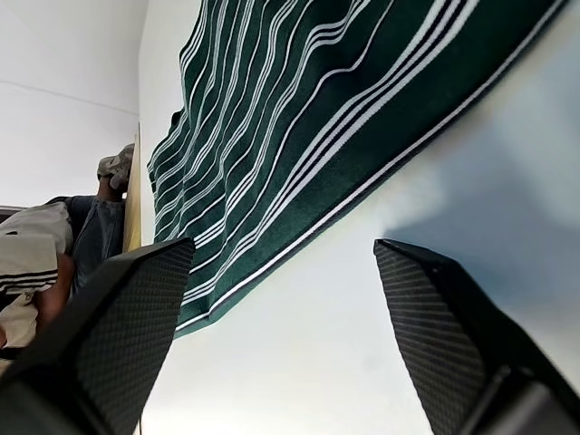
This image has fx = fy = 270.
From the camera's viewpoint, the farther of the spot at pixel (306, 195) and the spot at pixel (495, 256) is the spot at pixel (306, 195).
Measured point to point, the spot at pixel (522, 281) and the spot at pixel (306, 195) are 0.083 meters apart.
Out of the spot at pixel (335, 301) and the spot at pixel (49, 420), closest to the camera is the spot at pixel (49, 420).
